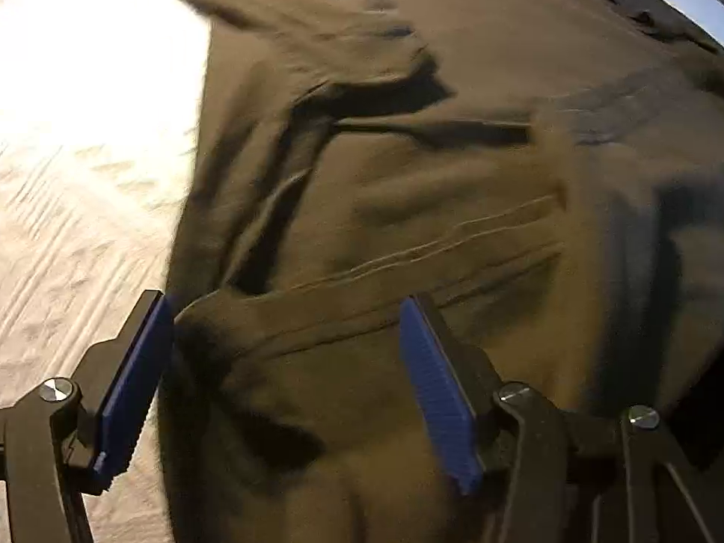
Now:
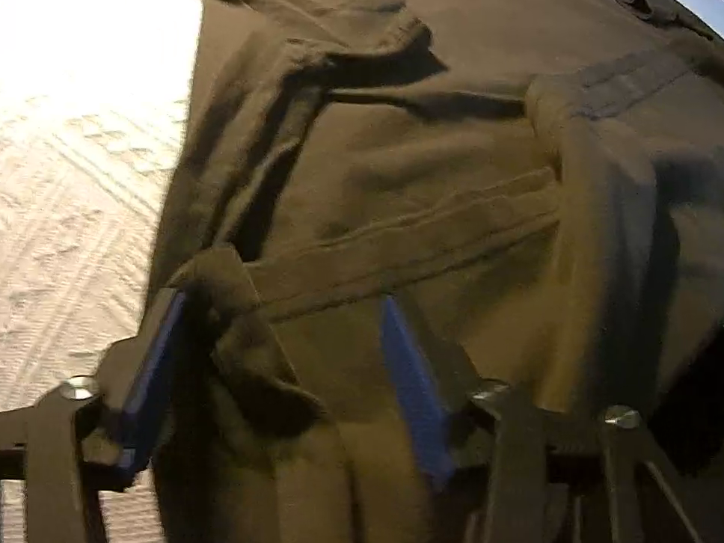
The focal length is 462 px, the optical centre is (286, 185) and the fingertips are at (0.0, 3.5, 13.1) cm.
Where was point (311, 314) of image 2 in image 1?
[317, 349]
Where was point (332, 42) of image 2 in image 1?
[337, 69]
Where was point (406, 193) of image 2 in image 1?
[412, 225]
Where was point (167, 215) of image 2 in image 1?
[177, 250]
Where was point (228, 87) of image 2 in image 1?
[235, 119]
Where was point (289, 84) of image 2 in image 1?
[296, 115]
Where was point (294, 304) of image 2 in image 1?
[300, 337]
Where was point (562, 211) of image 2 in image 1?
[565, 240]
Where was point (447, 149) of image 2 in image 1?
[453, 179]
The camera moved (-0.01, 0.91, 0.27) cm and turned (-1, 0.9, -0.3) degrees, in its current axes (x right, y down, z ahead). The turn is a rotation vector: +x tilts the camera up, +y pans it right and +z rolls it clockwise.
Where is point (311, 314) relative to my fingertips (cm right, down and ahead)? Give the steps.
Same point in image 1: (317, 349)
Lens distortion: too large to triangulate
Depth by eye ≈ 13.5 cm
Right of the camera = (x − centre x) × depth ÷ focal length = (311 − 286) × 13.5 ÷ 462 = 0.7 cm
Down from the camera = (y − centre y) × depth ÷ focal length = (314 − 185) × 13.5 ÷ 462 = 3.8 cm
Offset = (right, down, depth) − fingertips = (0.7, 3.8, 13.5) − (0.0, 3.5, 13.1) = (0.7, 0.3, 0.4) cm
Between the fingers? yes
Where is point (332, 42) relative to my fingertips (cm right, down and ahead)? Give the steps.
Same point in image 1: (337, 69)
Lens distortion: too large to triangulate
Depth by eye ≈ 21.1 cm
Right of the camera ≈ 2.2 cm
Down from the camera ≈ -6.8 cm
Offset = (right, down, depth) − fingertips = (2.2, -6.8, 21.1) − (0.0, 3.5, 13.1) = (2.2, -10.3, 8.0) cm
Between the fingers? no
